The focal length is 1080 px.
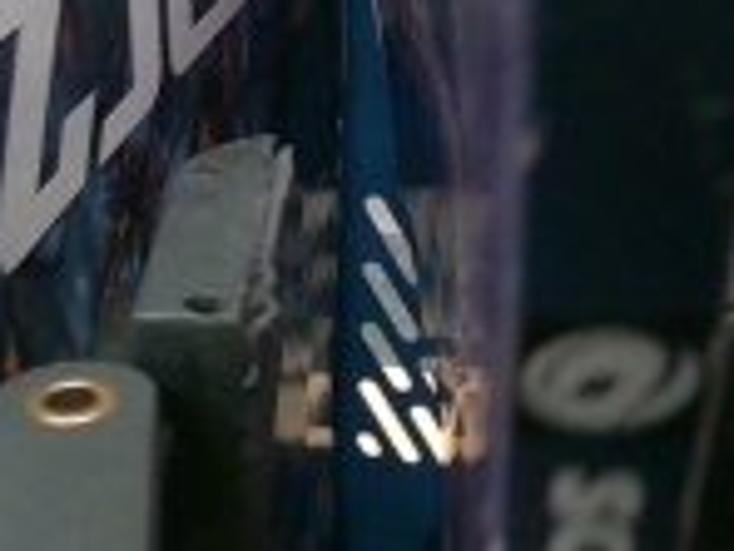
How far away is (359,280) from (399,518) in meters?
0.082

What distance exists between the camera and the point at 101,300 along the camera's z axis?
105 millimetres

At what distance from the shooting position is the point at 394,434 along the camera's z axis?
29.5cm

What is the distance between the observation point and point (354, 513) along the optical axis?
0.312 metres

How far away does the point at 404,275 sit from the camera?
0.266 metres

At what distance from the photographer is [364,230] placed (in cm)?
25.9

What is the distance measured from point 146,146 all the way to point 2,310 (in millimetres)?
34

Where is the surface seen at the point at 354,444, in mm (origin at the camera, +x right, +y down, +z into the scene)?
(-4, 45, 298)

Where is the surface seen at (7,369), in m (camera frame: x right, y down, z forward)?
(-0.031, 0.008, 0.093)

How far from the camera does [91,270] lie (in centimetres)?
10.1

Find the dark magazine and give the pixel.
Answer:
[587,62]

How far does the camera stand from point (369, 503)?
1.018 feet

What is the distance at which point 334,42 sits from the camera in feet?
0.719
